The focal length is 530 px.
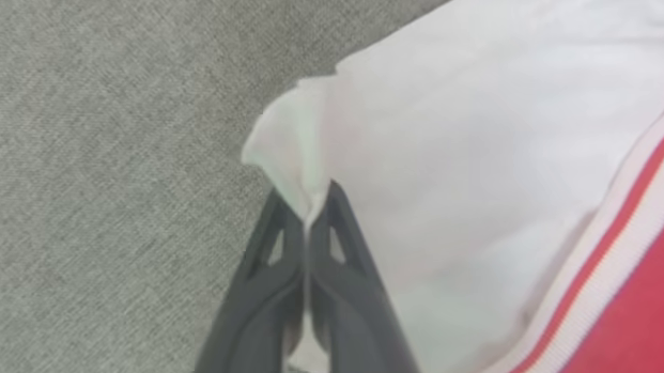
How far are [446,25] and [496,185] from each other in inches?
1.85

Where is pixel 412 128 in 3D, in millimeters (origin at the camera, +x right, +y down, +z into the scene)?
(23, -16, 145)

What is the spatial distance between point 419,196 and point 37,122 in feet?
0.380

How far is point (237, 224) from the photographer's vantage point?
0.497 feet

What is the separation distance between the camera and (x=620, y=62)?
146 mm

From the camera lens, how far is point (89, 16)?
0.502 feet

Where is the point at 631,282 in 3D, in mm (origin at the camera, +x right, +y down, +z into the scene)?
(86, 28, 150)

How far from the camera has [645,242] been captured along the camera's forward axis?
0.484 feet

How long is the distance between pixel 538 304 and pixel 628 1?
90 mm

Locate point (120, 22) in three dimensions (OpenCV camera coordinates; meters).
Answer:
(-0.063, -0.049, 0.152)

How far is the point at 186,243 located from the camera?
15.3 centimetres

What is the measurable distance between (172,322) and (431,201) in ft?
0.272

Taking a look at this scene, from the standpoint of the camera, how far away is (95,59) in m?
0.153

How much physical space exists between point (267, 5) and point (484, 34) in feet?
0.205

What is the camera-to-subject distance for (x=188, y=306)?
15.5cm

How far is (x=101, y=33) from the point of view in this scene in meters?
0.153

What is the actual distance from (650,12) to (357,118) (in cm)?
9.0

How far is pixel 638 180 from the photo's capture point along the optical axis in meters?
0.145
